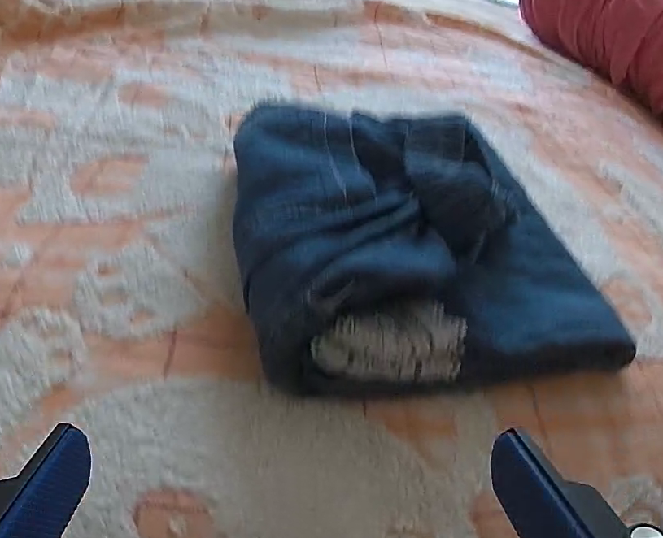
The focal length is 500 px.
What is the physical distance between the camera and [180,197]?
280mm

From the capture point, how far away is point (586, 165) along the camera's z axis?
0.463 meters

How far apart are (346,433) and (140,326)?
0.097 metres

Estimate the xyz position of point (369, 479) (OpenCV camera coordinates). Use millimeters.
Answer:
(15, 76, 170)

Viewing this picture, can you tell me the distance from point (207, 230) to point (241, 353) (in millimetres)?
86

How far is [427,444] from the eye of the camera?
0.187m

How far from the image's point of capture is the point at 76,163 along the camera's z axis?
29.0 cm

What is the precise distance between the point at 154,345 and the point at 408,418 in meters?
0.108

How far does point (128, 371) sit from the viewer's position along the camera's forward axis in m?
0.181

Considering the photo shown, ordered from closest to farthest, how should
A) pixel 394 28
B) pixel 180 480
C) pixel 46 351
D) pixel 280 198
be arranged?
pixel 180 480 < pixel 46 351 < pixel 280 198 < pixel 394 28

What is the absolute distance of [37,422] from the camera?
154 mm

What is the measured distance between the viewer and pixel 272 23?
55.8 centimetres

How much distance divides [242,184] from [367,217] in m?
0.066

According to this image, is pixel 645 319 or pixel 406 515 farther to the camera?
pixel 645 319

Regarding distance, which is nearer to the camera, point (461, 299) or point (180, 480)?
point (180, 480)

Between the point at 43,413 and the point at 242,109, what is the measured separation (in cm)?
29.4

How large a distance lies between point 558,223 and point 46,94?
42.2 centimetres

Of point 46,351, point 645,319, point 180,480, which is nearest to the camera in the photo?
point 180,480

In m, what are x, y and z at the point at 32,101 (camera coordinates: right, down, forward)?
(-0.241, -0.141, 0.340)

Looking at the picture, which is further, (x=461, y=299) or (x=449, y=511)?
(x=461, y=299)

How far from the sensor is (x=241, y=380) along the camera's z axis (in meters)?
0.191

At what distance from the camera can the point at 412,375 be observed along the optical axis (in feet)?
0.647

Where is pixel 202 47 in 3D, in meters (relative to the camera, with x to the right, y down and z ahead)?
(-0.132, -0.238, 0.483)
